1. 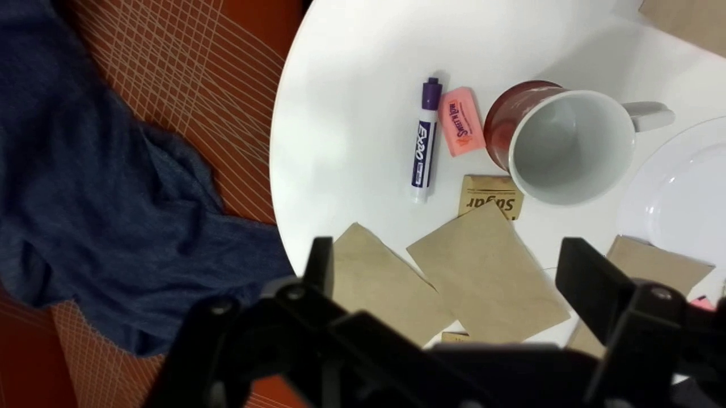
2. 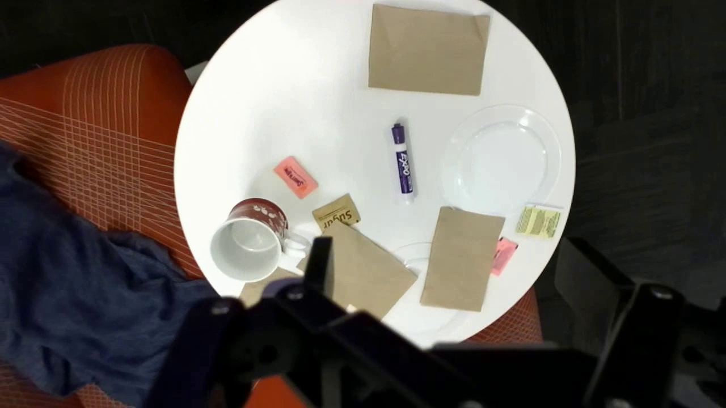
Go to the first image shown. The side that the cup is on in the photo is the right.
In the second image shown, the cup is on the left.
